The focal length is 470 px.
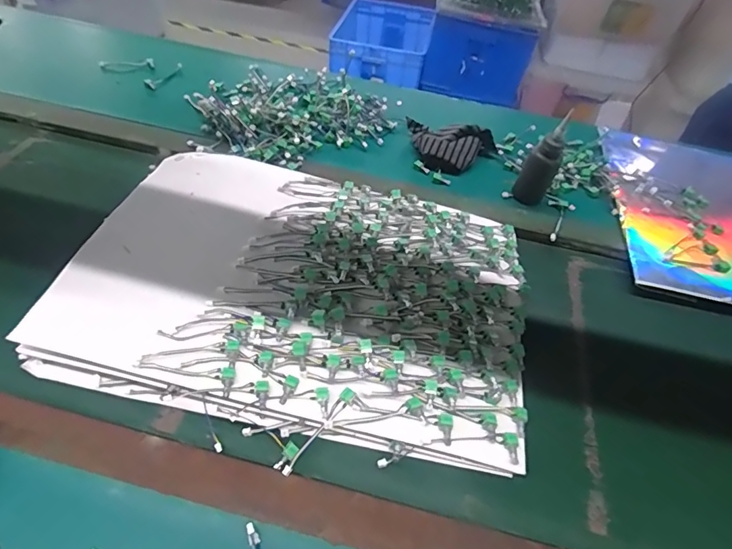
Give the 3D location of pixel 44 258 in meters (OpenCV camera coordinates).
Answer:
(-0.401, -0.019, 0.579)

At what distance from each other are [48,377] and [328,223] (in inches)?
13.43

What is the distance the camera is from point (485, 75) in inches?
79.45

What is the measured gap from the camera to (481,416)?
0.456 meters

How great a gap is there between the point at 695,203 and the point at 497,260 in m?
0.406

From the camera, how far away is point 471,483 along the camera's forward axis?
450mm

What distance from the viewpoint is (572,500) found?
0.444m

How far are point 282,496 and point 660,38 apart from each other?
6.903 ft

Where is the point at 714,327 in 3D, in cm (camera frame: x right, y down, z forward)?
(44.0, 6.7, 60.0)

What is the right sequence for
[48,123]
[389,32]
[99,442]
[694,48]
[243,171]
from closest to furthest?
1. [99,442]
2. [243,171]
3. [48,123]
4. [694,48]
5. [389,32]

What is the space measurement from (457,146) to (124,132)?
53.1 cm

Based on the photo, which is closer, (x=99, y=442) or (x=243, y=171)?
(x=99, y=442)

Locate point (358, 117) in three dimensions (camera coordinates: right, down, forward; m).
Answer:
(-0.014, -0.271, 0.812)

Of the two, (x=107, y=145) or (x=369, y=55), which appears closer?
(x=107, y=145)

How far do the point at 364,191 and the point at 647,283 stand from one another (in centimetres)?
39.9

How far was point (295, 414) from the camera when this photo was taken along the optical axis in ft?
1.432

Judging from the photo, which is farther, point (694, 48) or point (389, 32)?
point (389, 32)

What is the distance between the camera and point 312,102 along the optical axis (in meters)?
0.811

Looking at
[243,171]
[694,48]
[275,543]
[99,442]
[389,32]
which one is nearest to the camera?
[275,543]

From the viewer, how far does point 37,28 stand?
0.979 meters

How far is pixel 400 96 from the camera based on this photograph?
979 millimetres

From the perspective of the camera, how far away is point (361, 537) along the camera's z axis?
15.54 inches

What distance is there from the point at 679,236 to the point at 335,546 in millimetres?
648
